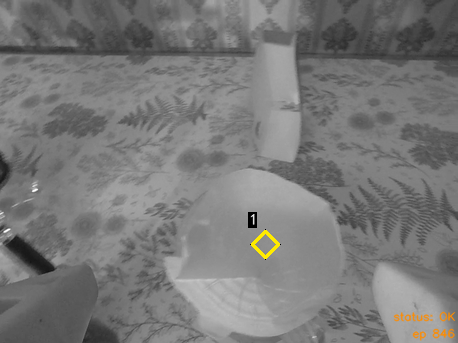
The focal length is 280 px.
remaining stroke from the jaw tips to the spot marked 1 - 4 inches
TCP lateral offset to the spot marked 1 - 1 inch to the right
